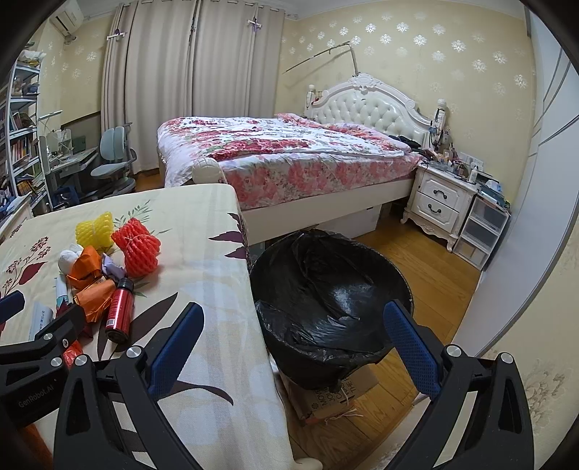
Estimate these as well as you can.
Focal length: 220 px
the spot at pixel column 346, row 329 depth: 361 millimetres
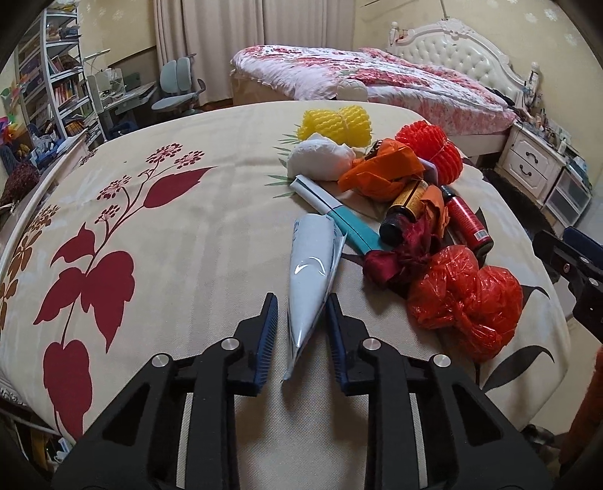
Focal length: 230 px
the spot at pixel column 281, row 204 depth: 185 millimetres
